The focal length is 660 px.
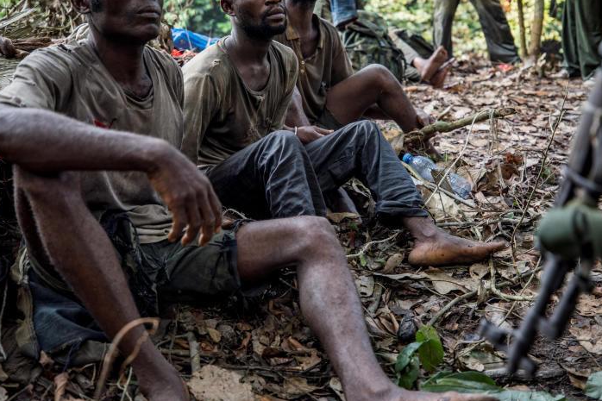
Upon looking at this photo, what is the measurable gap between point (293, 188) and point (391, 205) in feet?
2.15

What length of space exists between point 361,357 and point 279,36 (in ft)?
9.18

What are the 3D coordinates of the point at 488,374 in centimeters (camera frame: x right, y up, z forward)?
(73, -68, 257)

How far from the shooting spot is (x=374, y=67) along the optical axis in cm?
462

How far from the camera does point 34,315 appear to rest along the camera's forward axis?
255 cm

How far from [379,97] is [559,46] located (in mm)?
8177

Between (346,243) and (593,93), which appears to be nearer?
(593,93)

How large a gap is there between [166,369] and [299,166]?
48.6 inches

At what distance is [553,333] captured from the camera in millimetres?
1434

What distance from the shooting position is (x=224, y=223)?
2917mm

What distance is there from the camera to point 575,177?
143cm

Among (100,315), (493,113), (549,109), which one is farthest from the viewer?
(549,109)

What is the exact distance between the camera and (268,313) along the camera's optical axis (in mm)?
2937

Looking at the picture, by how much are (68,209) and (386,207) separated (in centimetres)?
178

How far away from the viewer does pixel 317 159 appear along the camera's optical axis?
144 inches

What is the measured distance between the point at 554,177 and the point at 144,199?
115 inches

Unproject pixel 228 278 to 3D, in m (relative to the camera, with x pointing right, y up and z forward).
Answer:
(-0.29, -0.31, 2.62)

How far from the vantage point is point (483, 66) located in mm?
9412

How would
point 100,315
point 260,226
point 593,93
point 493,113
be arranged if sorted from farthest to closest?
point 493,113 > point 260,226 > point 100,315 > point 593,93

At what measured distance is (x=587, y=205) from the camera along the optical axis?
1.39 m

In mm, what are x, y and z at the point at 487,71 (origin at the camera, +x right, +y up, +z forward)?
(2567, 1779, 8896)

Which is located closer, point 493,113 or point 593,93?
point 593,93

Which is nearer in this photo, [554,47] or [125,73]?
[125,73]
